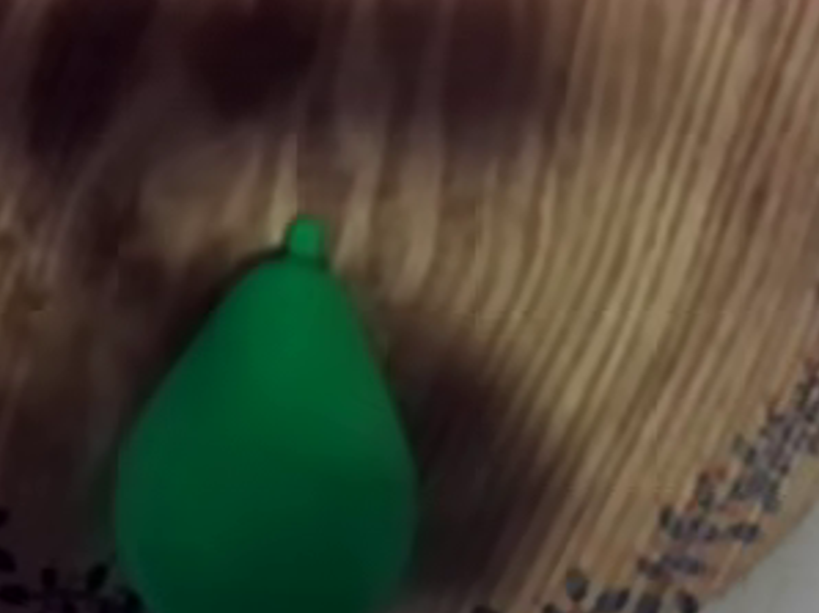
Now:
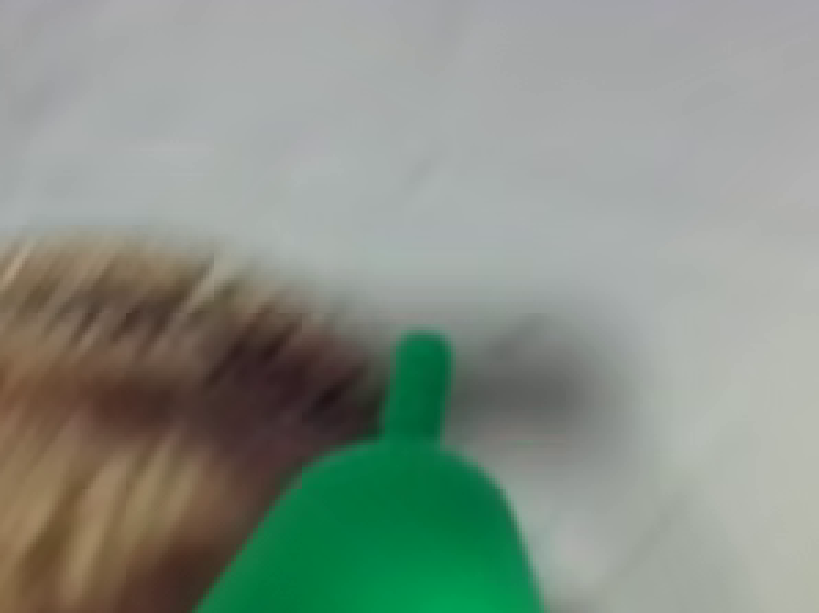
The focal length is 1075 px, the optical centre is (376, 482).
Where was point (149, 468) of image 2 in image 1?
out of view
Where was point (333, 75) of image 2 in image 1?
out of view
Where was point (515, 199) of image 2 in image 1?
out of view
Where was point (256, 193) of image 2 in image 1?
out of view
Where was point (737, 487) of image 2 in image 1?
out of view
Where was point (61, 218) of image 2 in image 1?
out of view
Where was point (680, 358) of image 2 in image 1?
out of view
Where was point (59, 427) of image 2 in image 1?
out of view
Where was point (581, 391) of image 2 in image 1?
out of view
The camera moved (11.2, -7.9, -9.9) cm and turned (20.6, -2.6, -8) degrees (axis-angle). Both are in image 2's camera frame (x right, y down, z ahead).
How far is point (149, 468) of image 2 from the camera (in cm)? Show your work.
Same point in image 1: out of view, so can't triangulate
Estimated depth ≈ 34.8 cm
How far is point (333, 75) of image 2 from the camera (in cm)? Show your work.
Same point in image 1: out of view, so can't triangulate
Estimated depth ≈ 36.3 cm
